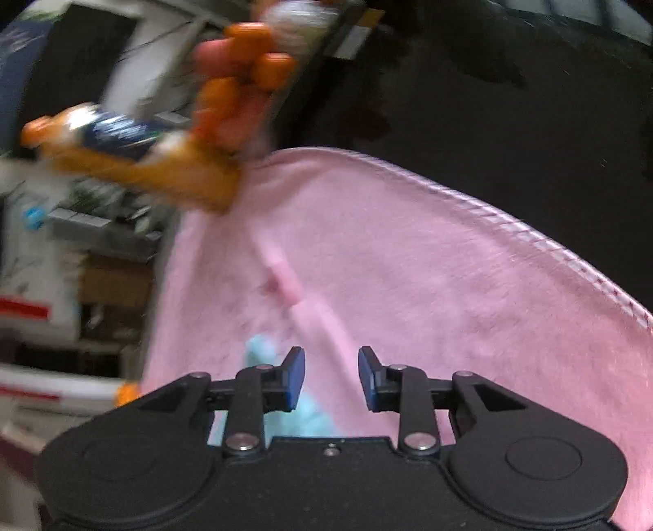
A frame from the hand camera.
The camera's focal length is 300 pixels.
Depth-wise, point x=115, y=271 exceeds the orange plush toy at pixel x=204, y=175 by 152.5 cm.
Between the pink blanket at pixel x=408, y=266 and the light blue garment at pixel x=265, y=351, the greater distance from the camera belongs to the light blue garment.
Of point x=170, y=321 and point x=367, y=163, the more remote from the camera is point x=170, y=321.
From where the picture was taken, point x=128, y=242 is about 191.0 cm away.
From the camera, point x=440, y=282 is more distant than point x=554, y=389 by 5.4 cm.
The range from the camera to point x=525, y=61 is 13.0 cm.
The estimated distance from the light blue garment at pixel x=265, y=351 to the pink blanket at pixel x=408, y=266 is 14.9 cm.
